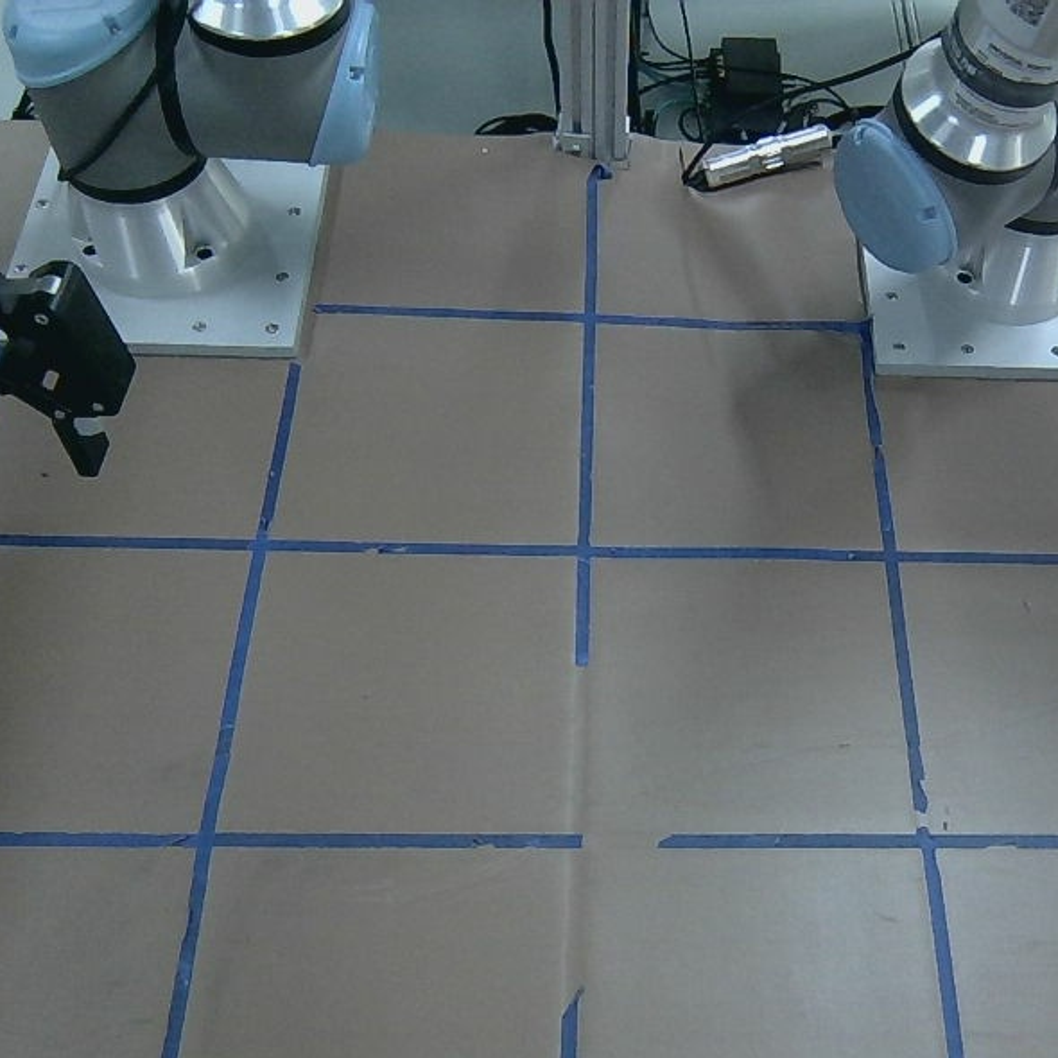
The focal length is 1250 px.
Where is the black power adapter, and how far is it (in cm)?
(750, 61), 228.4 cm
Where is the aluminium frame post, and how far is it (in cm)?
(594, 122), 116.0 cm
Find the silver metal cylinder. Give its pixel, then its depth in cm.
(789, 147), 118.3 cm
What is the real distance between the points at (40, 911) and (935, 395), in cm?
78.8
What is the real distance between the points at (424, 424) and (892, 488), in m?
0.387
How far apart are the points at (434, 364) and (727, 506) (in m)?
0.279
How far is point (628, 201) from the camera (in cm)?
116.4
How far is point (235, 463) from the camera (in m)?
0.996
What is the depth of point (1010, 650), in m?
0.946
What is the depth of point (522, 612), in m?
0.943
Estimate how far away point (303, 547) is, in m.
0.959
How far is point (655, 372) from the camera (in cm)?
106.8
